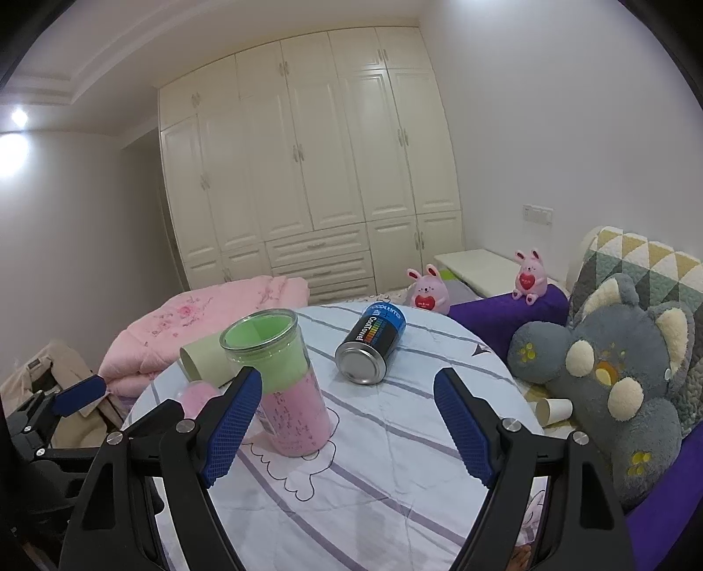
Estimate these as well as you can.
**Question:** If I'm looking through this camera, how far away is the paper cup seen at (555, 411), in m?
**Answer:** 0.46 metres

